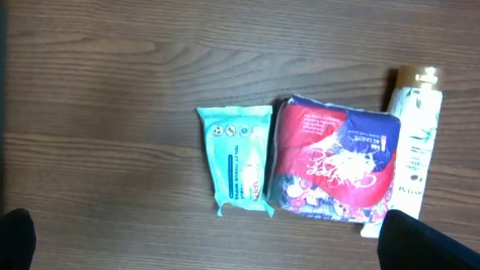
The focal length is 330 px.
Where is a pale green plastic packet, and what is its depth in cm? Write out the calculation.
Position in the image: (236, 125)
Endpoints: (234, 107), (236, 206)
Size in pixels = √((236 - 234)² + (206 - 107)²) = 99 px
Real size ≈ 11.3 cm
Distance = focal length · real size / size in pixels = 330 · 11.3 / 99 = 37.7 cm
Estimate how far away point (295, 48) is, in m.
0.410
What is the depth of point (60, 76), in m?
0.396
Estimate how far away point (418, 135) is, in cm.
37.4
